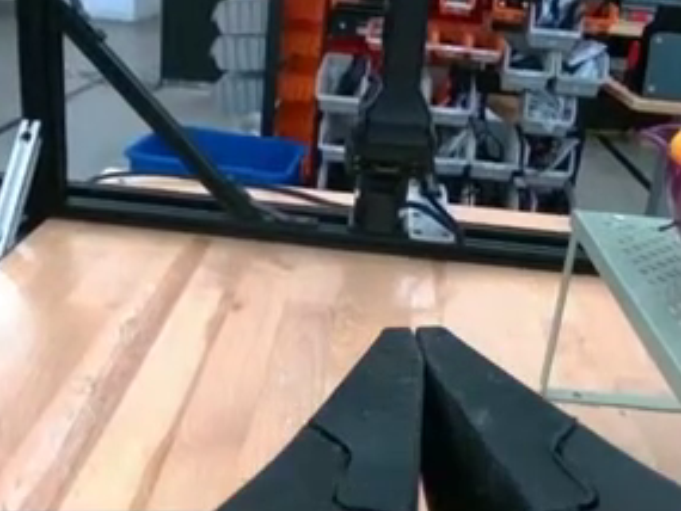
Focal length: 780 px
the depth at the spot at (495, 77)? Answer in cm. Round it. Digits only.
254
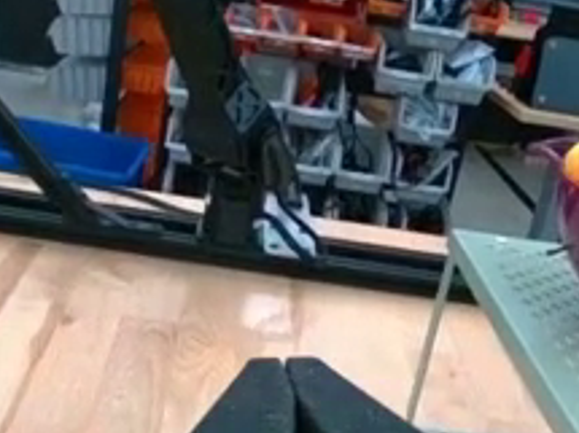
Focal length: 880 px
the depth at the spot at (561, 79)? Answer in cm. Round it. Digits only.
257
